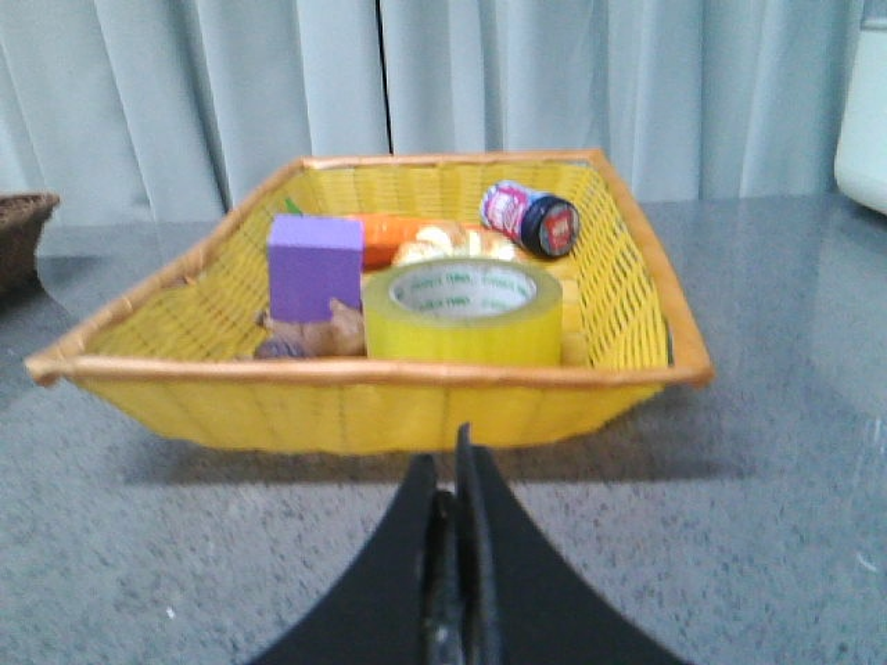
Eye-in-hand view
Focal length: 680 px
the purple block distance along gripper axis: 32.4 centimetres.
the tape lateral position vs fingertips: Right: 2.6 centimetres.
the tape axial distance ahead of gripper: 22.4 centimetres.
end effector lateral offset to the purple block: Left: 8.5 centimetres.
